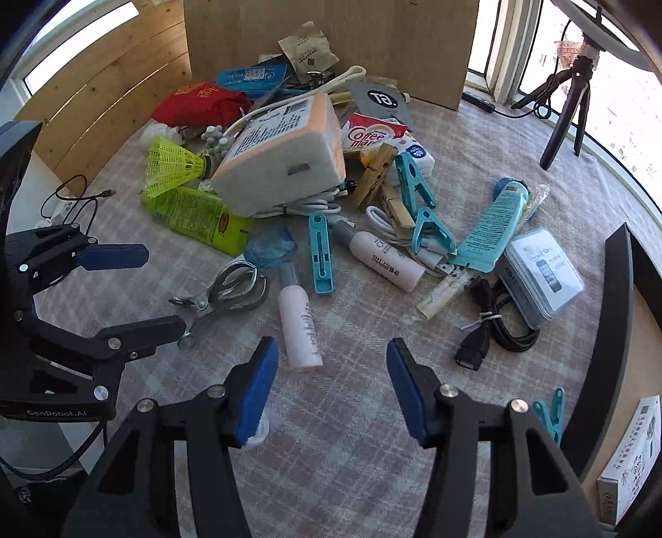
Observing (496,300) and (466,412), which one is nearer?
(466,412)

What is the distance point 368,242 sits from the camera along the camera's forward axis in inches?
6.73

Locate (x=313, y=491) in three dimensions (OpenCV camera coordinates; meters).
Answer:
(-0.012, 0.142, 0.123)

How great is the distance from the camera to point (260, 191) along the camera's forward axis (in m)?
0.158

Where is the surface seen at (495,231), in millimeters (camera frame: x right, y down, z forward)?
(121, -33, 159)

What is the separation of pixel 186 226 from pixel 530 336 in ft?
0.985

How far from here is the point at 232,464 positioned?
132mm

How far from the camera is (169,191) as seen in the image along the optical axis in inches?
8.10

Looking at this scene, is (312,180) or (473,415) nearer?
(473,415)

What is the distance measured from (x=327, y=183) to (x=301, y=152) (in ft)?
0.088

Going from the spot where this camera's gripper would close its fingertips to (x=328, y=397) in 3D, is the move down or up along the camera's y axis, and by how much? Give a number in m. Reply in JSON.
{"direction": "down", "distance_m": 0.041}

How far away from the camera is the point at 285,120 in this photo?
158 mm

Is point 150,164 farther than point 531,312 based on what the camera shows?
Yes

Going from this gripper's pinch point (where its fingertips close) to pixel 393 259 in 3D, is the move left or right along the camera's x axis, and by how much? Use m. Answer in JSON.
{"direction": "right", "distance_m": 0.039}

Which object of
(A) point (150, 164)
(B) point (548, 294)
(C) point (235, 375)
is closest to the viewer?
(C) point (235, 375)

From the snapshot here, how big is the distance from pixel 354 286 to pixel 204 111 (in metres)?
0.259

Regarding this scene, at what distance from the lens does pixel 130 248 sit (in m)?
0.140

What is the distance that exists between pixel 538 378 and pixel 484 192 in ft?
0.578

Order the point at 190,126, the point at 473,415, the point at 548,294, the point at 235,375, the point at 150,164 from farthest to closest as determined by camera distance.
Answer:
the point at 190,126 → the point at 150,164 → the point at 548,294 → the point at 235,375 → the point at 473,415

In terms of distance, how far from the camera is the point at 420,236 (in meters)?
0.170

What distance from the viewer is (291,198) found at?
165mm

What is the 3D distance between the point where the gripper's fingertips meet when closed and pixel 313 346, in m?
0.023

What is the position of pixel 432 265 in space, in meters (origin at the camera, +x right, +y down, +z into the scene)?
(0.071, -0.007, 0.170)

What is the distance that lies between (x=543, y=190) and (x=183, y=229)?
364 mm

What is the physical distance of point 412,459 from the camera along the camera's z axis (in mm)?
128

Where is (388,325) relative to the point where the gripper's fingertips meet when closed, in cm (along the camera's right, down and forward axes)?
(3.6, -0.3, 3.6)

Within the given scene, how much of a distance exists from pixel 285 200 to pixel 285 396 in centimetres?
13.1
